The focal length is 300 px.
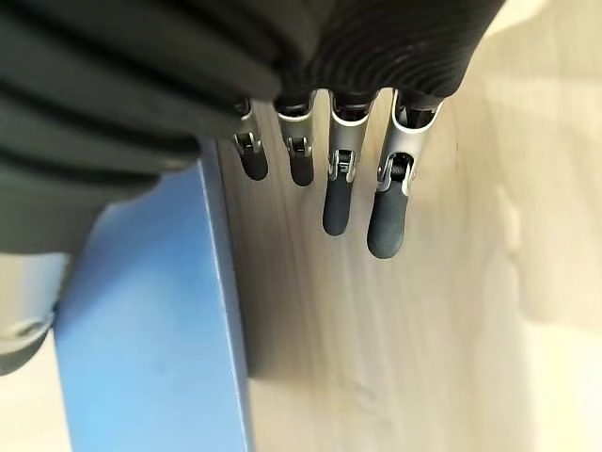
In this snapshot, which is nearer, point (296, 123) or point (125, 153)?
point (125, 153)

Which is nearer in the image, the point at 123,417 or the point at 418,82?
the point at 418,82

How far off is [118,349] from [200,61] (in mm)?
121

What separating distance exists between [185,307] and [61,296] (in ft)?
0.178

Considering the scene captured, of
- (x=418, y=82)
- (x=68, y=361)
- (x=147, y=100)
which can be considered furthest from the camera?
(x=68, y=361)

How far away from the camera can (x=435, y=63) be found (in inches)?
2.57

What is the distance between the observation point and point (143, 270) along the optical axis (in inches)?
4.75

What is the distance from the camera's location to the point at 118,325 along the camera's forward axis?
0.124 m

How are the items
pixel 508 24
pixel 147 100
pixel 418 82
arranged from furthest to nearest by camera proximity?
1. pixel 508 24
2. pixel 418 82
3. pixel 147 100

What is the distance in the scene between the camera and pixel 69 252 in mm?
87

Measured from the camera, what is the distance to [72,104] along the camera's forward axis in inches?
1.85

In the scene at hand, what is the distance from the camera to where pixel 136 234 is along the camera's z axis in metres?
0.119

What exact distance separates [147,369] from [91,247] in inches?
2.22

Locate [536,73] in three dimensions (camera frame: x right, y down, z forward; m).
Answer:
(0.085, -0.057, 0.099)

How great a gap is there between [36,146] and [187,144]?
0.025 metres

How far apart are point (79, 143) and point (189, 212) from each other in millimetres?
67

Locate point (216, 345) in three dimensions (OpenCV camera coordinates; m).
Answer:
(-0.028, 0.042, 0.119)

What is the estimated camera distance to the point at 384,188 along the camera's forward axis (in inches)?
4.74

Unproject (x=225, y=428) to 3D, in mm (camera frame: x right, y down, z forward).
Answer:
(-25, 78, 123)

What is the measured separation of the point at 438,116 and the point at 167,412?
0.172 metres

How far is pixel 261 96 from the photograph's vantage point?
61mm

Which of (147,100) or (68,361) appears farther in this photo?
(68,361)

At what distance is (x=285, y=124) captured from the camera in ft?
0.454
